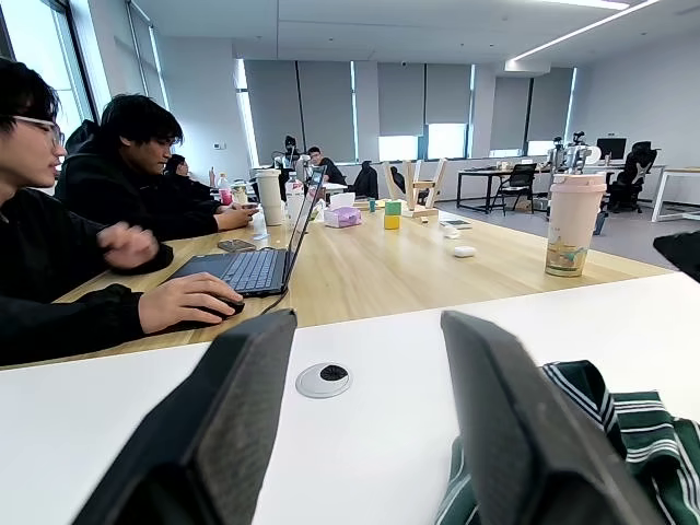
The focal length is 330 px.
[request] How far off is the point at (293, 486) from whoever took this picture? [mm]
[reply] The camera is 224 millimetres from the point at (293, 486).
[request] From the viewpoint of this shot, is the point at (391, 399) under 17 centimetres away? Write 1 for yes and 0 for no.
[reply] 0
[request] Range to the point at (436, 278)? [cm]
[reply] 59.4 centimetres or so.
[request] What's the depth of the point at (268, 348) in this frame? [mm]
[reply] It's 79 millimetres away.
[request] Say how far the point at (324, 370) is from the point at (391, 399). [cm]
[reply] My estimate is 7.9 centimetres.
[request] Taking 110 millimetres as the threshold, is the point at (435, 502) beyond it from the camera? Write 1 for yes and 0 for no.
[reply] 1
